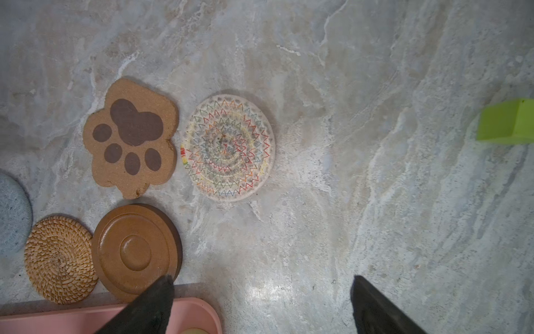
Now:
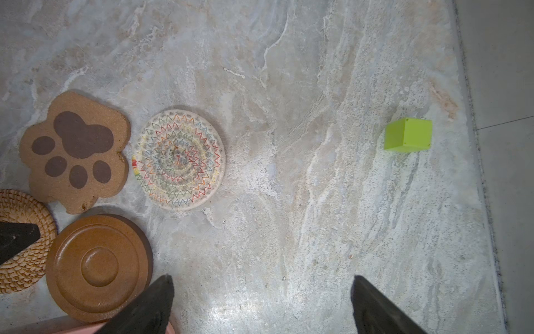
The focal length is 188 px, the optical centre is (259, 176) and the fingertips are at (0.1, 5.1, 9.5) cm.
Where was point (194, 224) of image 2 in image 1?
[239, 216]
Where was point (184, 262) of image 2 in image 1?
[229, 254]
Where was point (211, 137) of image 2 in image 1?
[260, 125]
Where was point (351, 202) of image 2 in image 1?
[423, 204]
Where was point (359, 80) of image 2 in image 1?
[449, 49]
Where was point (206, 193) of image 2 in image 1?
[254, 185]
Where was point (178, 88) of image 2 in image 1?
[226, 70]
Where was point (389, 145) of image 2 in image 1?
[486, 135]
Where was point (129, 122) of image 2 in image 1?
[177, 109]
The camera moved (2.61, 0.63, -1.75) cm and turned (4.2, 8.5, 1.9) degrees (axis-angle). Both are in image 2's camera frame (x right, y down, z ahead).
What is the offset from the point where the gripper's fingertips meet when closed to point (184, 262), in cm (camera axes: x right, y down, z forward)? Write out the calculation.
Match in image 1: (229, 254)
Lens distortion: small
With the camera's turn undone = (229, 254) rotated by (-4.2, -8.5, -1.9) degrees = (201, 275)
Disparity in x = 201 - 184 = 17 px
Pixels from centre = 201 - 259 = -58 px
Depth = (focal length * move right - pixels from centre * move ahead) / disparity = (188 * 2.61 - (-58) * (-1.75)) / 17 = (490.68 - 101.5) / 17 = 389.18 / 17 = 22.9 cm
Right of the camera ≈ -9.1 cm
Down from the camera ≈ 9.8 cm
Offset = (right, down, depth) - fingertips = (-9.1, 9.8, 22.9) - (0.1, 5.1, 9.5) = (-9.2, 4.7, 13.4) cm
Would the fingertips close on that exact spot? no
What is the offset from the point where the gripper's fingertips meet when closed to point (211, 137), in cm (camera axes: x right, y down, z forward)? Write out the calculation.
Match in image 1: (260, 125)
Lens distortion: small
With the camera's turn undone = (260, 125) rotated by (-4.2, -8.5, -1.9) degrees = (231, 140)
Disparity in x = 231 - 211 = 20 px
Pixels from centre = 231 - 259 = -28 px
Depth = (focal length * move right - pixels from centre * move ahead) / disparity = (188 * 2.61 - (-28) * (-1.75)) / 20 = (490.68 - 49) / 20 = 441.68 / 20 = 22.1 cm
Right of the camera ≈ -5.6 cm
Down from the camera ≈ -4.3 cm
Offset = (right, down, depth) - fingertips = (-5.6, -4.3, 22.1) - (0.1, 5.1, 9.5) = (-5.7, -9.4, 12.6) cm
Would the fingertips close on that exact spot? no
